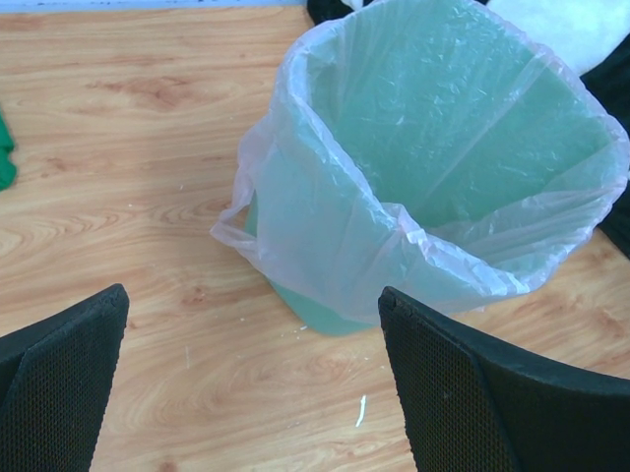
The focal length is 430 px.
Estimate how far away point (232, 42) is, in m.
0.616
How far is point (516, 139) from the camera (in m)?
0.349
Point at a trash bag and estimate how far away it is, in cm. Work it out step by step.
Pixel: (434, 152)
Endpoints: (291, 304), (532, 42)
Span in the image = √((532 − 291)² + (304 − 42)²) = 356 px
Real span ≈ 31.6 cm
Depth = focal length × real span ÷ span in the image = 430 × 31.6 ÷ 356 = 38.2 cm
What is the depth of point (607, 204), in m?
0.273
